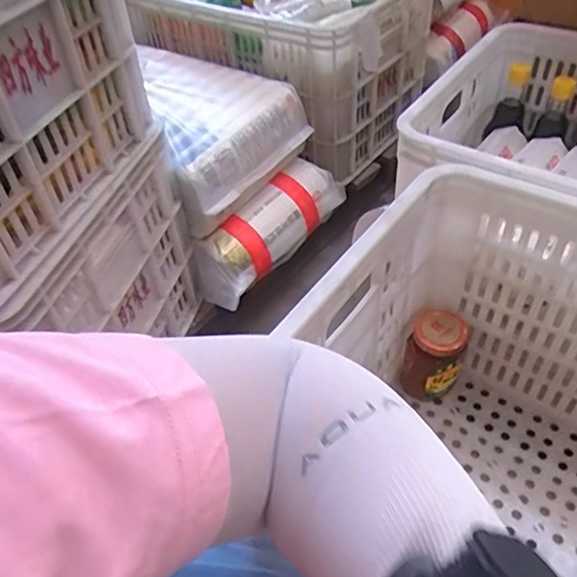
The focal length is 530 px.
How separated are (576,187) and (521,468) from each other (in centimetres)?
32.1

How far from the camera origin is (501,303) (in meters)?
0.60

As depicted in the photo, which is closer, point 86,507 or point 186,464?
point 86,507

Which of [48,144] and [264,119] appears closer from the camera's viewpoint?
[48,144]

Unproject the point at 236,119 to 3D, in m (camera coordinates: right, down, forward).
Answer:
(-0.075, -0.246, 0.779)

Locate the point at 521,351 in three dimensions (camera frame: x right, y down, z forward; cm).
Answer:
(27.6, 7.5, 63.3)

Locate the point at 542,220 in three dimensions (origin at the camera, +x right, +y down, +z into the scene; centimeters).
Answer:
(23.6, -6.3, 49.8)

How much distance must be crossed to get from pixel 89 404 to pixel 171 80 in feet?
2.61

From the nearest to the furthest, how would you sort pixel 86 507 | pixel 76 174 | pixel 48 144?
pixel 86 507
pixel 48 144
pixel 76 174

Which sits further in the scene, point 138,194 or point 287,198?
point 287,198

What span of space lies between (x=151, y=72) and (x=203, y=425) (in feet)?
2.64

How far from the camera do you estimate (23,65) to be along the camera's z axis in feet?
1.37

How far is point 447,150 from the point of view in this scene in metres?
0.57

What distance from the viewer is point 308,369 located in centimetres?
23.4

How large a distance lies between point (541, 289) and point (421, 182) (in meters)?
0.18

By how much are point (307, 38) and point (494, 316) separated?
506 mm

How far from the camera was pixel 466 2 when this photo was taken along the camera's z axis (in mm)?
1275

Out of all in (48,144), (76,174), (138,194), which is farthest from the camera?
(138,194)

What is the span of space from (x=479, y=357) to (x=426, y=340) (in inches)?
4.27

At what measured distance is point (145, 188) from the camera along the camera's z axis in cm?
63.7

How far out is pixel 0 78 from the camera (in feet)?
1.30

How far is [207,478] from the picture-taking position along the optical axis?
0.18 metres

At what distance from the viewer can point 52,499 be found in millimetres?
148
